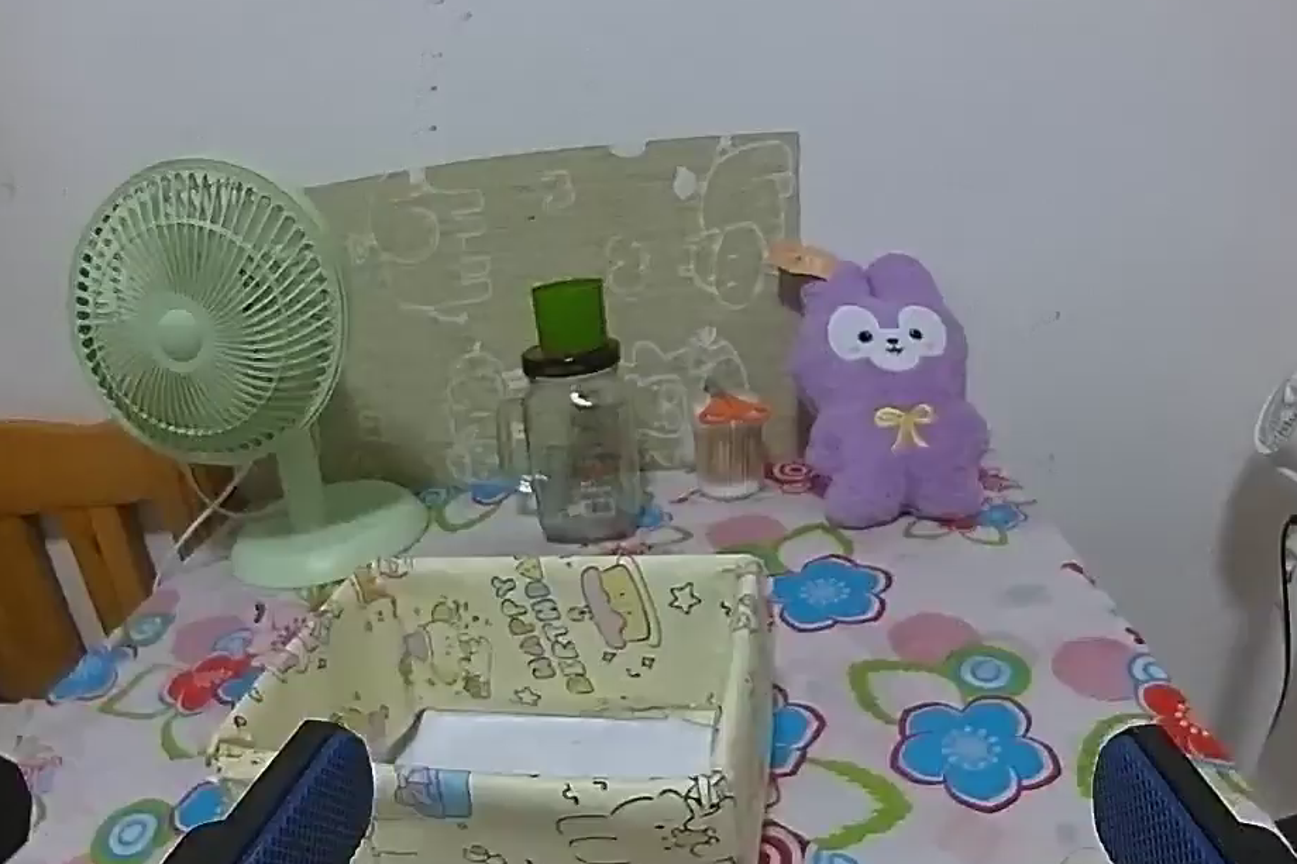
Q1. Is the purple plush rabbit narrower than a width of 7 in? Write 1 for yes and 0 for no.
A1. 1

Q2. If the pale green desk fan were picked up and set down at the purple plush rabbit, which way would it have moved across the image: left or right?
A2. Right

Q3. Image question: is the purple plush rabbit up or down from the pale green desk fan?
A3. Down

